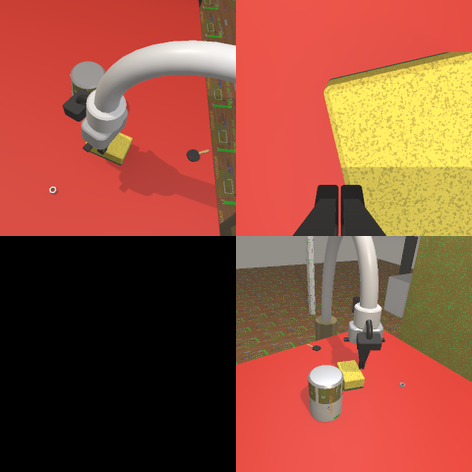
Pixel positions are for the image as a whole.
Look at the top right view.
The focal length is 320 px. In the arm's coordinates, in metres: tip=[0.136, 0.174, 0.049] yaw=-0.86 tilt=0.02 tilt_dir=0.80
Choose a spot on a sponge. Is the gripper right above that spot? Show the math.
Sponge: at (422, 145)
Where the gripper would land: (340, 165)
Gap right in the picture ≈ 0.028 m
Gap up in the picture ≈ 0.019 m
Picture right, in the arm's axes = (cos(yaw), sin(yaw)) = (cos(-0.86), sin(-0.86)) = (0.652, -0.758)
Picture up, in the arm's axes = (-sin(yaw), cos(yaw)) = (0.758, 0.652)
Move = gap right × picture right + gap up × picture up = 0.028 × (0.652, -0.758) + 0.019 × (0.758, 0.652) = (0.033, -0.009) m
Target = tip + move = (0.136, 0.174) + (0.033, -0.009) = (0.169, 0.165) m
Distance to move = √(0.033² + (-0.009)²) = 0.034 m
Lined up (within 0.02 m)? 0.034 ≥ 0.02, so no
